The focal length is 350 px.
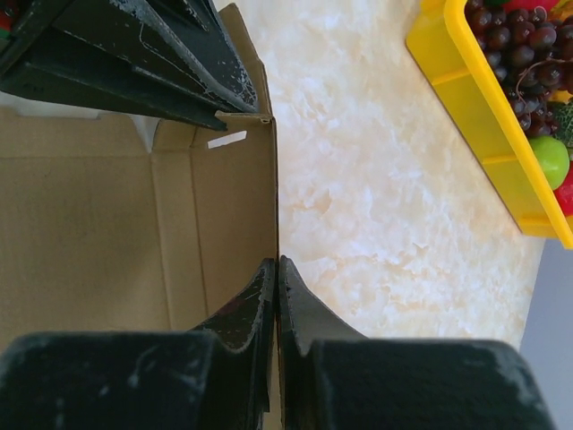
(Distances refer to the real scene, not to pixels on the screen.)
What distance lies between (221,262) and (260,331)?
118mm

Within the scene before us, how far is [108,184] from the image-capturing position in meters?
0.190

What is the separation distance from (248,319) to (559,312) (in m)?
0.631

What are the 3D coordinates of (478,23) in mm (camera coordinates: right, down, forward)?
(191, -193, 345)

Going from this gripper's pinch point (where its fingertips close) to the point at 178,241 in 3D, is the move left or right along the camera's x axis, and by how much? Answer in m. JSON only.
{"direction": "left", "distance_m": 0.061}

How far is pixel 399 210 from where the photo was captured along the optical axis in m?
0.338

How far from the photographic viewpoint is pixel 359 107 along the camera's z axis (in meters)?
0.304

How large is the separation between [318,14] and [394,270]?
0.764 feet

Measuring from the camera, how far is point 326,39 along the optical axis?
11.07 inches

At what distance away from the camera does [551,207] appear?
15.87 inches

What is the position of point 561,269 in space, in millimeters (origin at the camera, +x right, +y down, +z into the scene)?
(439, 82, 552)

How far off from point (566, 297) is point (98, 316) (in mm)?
641

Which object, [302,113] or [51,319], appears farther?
[302,113]

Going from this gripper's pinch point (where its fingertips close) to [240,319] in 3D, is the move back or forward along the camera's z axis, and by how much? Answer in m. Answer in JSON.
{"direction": "back", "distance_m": 0.066}

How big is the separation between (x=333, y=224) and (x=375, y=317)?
0.102 m

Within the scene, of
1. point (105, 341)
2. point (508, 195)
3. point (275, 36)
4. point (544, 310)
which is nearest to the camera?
point (105, 341)

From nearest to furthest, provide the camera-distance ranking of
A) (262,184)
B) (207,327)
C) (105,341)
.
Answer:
(105,341) < (207,327) < (262,184)

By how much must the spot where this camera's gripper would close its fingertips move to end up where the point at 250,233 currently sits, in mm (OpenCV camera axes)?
(-13, -13, 14)

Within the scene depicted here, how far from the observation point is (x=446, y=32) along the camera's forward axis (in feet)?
0.977

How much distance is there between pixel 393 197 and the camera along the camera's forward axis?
1.092 feet

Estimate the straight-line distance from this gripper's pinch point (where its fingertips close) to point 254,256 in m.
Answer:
0.017

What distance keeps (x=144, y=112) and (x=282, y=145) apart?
0.137 meters

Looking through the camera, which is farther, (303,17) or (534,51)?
(534,51)

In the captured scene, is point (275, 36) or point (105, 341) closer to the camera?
point (105, 341)

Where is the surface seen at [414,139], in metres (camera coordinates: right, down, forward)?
(0.129, -0.079, 0.350)

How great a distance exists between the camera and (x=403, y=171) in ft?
1.118

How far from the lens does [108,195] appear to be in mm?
190
